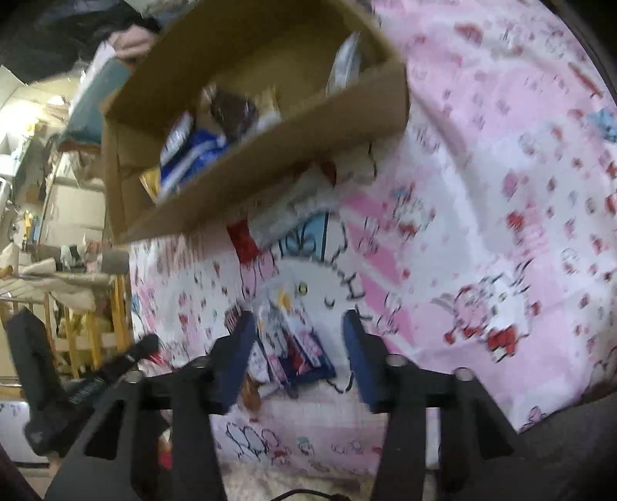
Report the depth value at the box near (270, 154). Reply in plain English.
The distance between the camera and the box near (270, 154) comes out to 13.9 cm.
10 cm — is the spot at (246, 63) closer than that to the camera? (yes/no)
no
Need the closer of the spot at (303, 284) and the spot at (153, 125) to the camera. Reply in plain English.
In the depth comparison of the spot at (303, 284) and the spot at (153, 125), the closer one is the spot at (303, 284).
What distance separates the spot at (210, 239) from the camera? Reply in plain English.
The camera sees the spot at (210, 239) at a depth of 24.5 cm.
